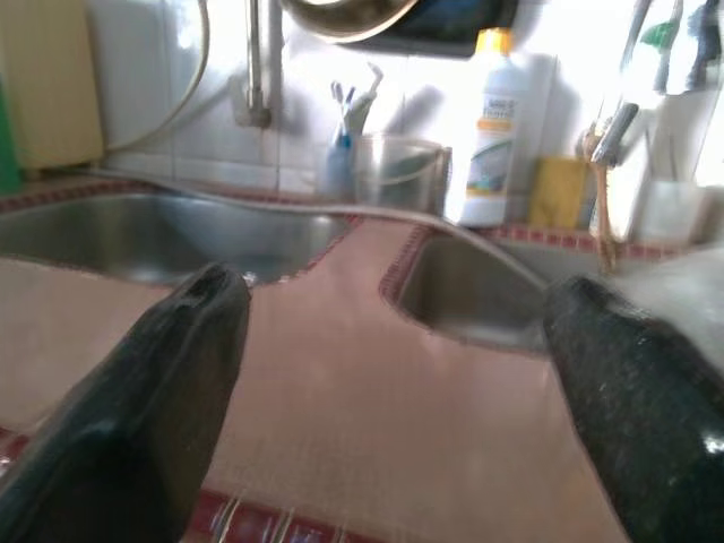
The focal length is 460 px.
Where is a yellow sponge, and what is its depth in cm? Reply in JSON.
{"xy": [560, 192], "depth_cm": 59.2}
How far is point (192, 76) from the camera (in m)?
0.71
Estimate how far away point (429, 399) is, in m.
0.23
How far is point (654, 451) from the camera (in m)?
0.07
